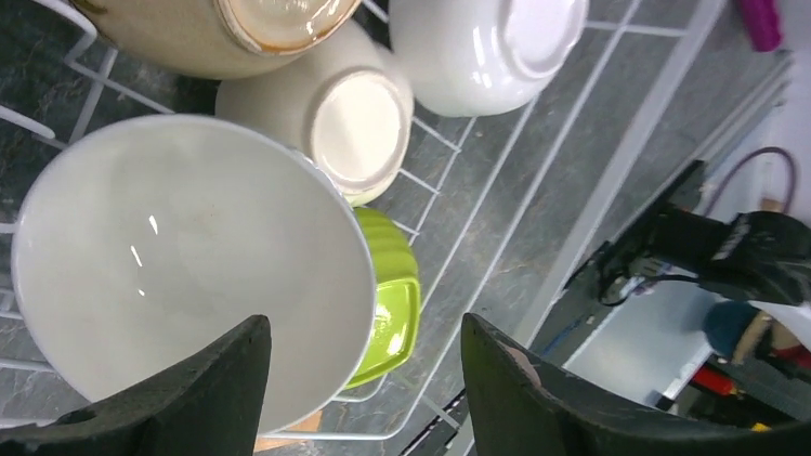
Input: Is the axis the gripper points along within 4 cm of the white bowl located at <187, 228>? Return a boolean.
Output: False
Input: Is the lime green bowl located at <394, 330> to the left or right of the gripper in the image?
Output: Right.
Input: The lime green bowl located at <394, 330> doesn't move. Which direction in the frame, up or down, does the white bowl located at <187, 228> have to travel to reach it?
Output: Down.
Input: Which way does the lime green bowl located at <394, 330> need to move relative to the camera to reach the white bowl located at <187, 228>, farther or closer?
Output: Closer.
